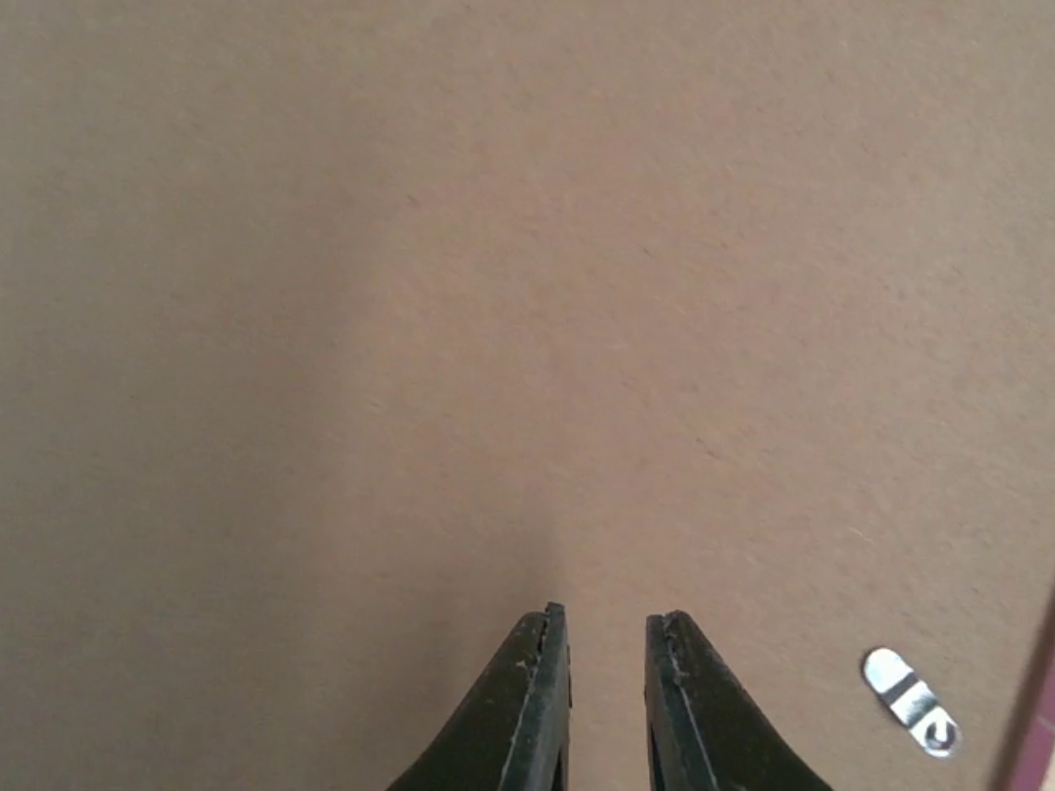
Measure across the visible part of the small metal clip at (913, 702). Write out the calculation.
True size ≈ 2.5 cm
Edges: (870, 652), (953, 750)
Size in the image = √((953 - 870)² + (750 - 652)²) = 128 px
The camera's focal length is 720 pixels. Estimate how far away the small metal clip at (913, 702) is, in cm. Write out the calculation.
Depth = focal length · true size / size in the image = 720 · 2.5 / 128 = 14.1 cm
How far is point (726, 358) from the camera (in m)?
0.138
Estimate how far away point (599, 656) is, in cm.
13.3
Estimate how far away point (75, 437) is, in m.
0.133
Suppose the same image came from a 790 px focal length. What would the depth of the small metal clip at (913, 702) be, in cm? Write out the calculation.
Depth = focal length · true size / size in the image = 790 · 2.5 / 128 = 15.4 cm
